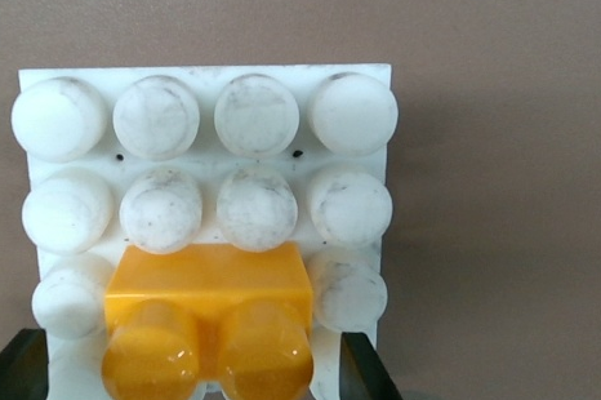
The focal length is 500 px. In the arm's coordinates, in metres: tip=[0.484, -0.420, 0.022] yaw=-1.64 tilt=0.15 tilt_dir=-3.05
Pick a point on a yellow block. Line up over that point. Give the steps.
Yellow block: pixel (201, 312)
Going straight down, the gripper lands at: (195, 343)
Offset right in the picture ≈ 0.003 m
Offset up in the picture ≈ 0.018 m
Picture right, in the arm's axes = (cos(yaw), sin(yaw)) = (cos(-1.64), sin(-1.64)) = (-0.069, -0.998)
Picture up, in the arm's axes = (-sin(yaw), cos(yaw)) = (0.998, -0.069)
Move = offset right × picture right + offset up × picture up = 0.003 × (-0.069, -0.998) + 0.018 × (0.998, -0.069) = (0.018, -0.004) m
Goal = tip + move = (0.484, -0.420) + (0.018, -0.004) = (0.502, -0.424) m
Length of the move = √(0.018² + (-0.004)²) = 0.018 m
Lined up before the move (within 0.02 m)? 0.018 < 0.02, so yes
